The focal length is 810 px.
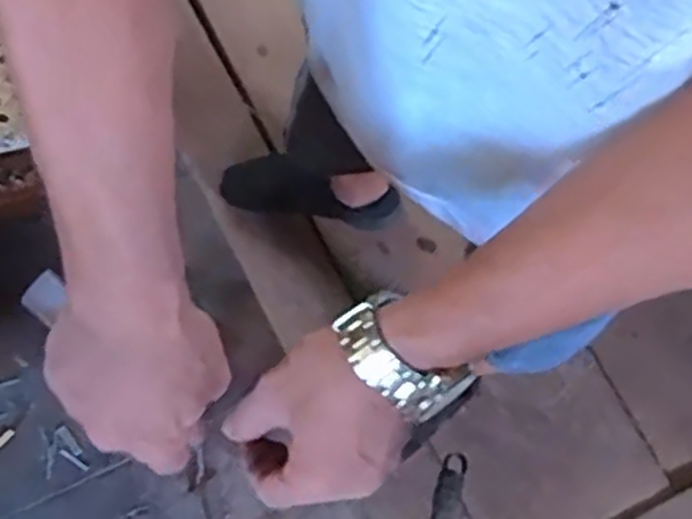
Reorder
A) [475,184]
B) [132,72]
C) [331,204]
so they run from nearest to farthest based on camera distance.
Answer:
[132,72], [475,184], [331,204]

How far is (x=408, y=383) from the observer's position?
407 mm

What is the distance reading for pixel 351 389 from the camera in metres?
0.41

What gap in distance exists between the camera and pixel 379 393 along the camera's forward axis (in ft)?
1.33

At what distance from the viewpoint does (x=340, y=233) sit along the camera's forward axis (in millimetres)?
1300

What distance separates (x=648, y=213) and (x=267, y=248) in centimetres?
98.9

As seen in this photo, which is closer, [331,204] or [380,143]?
[380,143]

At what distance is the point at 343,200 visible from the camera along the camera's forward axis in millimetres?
1209

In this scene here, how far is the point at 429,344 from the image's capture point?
15.30 inches

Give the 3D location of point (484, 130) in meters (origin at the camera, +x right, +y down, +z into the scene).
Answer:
(0.076, -0.071, 0.462)

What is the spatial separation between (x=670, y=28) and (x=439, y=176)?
27.4cm

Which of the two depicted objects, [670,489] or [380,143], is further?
[670,489]

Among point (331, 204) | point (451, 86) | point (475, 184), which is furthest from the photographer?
point (331, 204)

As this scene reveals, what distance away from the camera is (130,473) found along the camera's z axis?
1.581 feet

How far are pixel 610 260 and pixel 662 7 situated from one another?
102mm

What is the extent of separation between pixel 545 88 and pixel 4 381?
359 mm

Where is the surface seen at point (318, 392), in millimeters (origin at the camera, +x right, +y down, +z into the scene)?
(-14, 68, 414)

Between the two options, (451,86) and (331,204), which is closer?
(451,86)

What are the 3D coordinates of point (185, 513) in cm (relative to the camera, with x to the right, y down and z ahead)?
(-9.7, 15.3, 47.9)

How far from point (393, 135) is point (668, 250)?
0.846 feet

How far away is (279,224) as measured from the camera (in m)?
1.30

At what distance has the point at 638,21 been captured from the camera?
308 mm

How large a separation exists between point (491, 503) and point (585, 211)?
3.021ft
